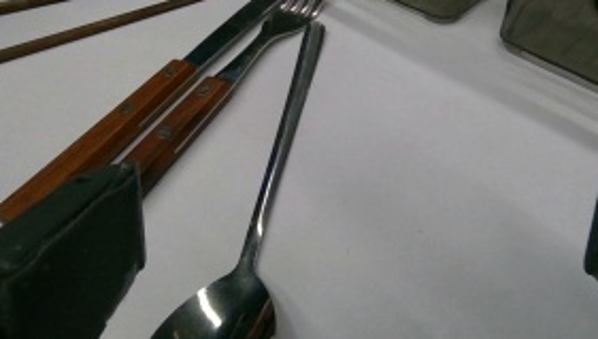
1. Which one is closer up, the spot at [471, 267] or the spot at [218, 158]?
spot at [471, 267]
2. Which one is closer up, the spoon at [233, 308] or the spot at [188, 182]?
spoon at [233, 308]
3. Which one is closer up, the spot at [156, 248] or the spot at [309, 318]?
spot at [309, 318]
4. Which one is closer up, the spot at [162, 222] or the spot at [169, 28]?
spot at [162, 222]
